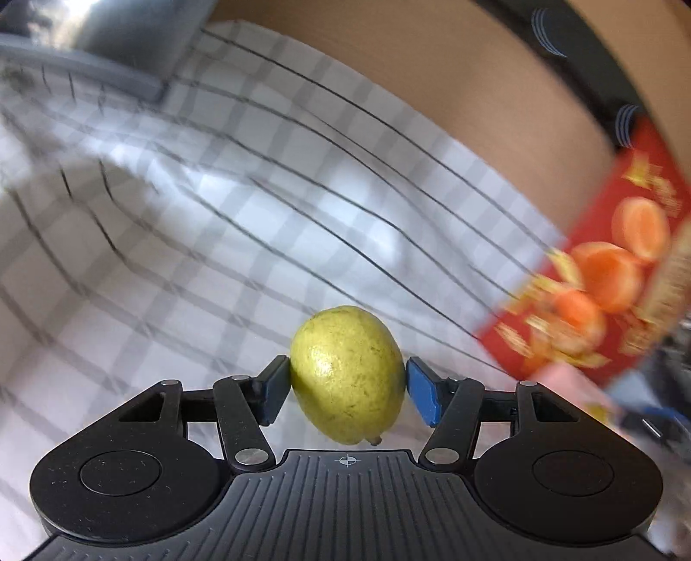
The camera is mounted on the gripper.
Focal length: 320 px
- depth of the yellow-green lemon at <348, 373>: 117 millimetres
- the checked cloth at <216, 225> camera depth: 221 millimetres
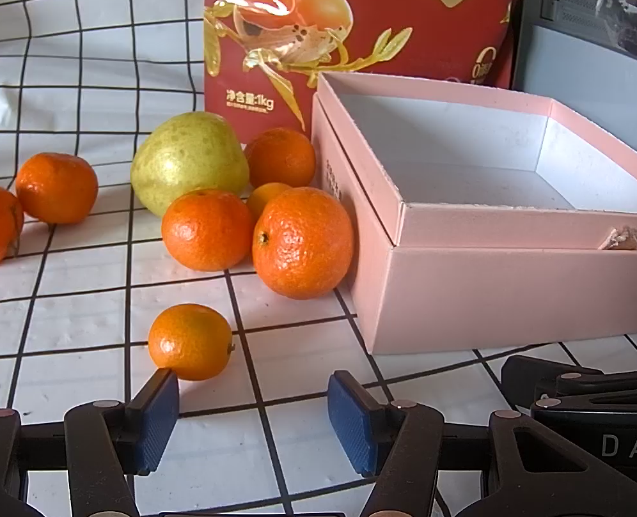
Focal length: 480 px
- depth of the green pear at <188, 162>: 229 millimetres
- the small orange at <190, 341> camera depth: 157 millimetres
